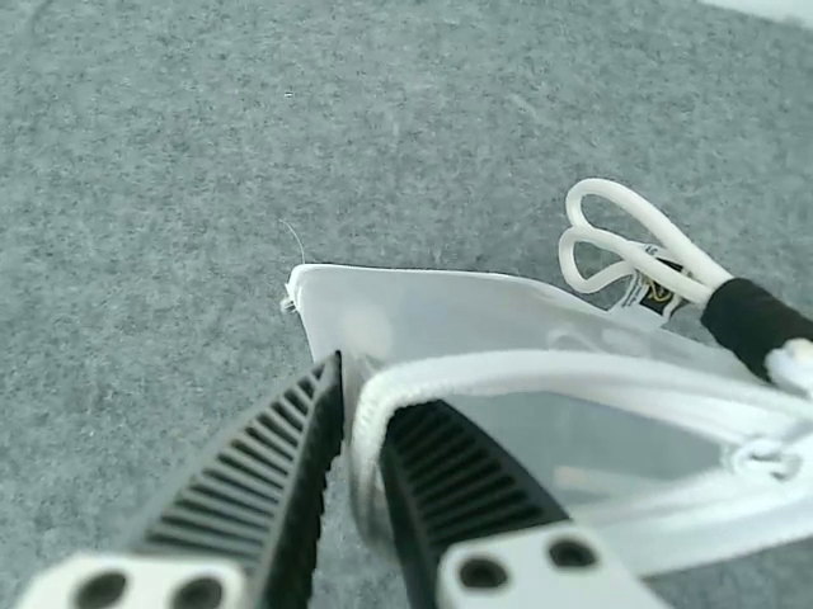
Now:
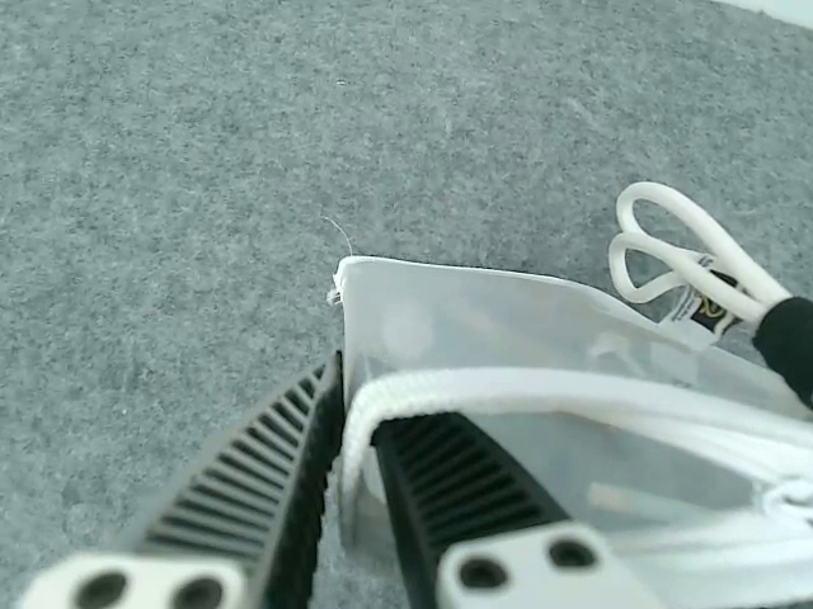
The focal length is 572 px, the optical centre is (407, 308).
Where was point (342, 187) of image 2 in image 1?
[295, 196]
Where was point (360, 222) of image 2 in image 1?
[315, 230]
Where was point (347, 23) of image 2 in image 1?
[291, 36]
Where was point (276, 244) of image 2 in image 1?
[233, 257]
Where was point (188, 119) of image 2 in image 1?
[139, 141]
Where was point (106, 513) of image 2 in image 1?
[79, 535]
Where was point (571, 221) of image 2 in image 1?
[521, 214]
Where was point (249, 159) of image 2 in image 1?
[202, 176]
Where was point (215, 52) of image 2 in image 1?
[161, 73]
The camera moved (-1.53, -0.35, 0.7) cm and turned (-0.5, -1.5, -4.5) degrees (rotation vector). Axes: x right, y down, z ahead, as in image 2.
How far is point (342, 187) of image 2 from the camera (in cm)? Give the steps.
Same point in image 1: (295, 196)
Lens distortion: small
Without the rotation = (295, 196) rotated by (0.5, 1.5, 4.5) degrees = (320, 183)
Shift in x = 320 - 342 = -22 px
Pixels from centre = 320 - 407 = -87 px
Depth = (focal length * move right - pixels from centre * move ahead) / shift = (572 * (-1.53) - (-87) * 0.7) / (-22) = (-875.16 - (-60.9)) / (-22) = -814.26 / (-22) = 37.0 cm
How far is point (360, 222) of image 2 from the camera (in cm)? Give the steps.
Same point in image 1: (315, 230)
Lens distortion: small
Without the rotation = (315, 230) rotated by (0.5, 1.5, 4.5) degrees = (337, 219)
Shift in x = 337 - 360 = -23 px
Pixels from centre = 337 - 407 = -70 px
Depth = (focal length * move right - pixels from centre * move ahead) / shift = (572 * (-1.53) - (-70) * 0.7) / (-23) = (-875.16 - (-49)) / (-23) = -826.16 / (-23) = 35.9 cm
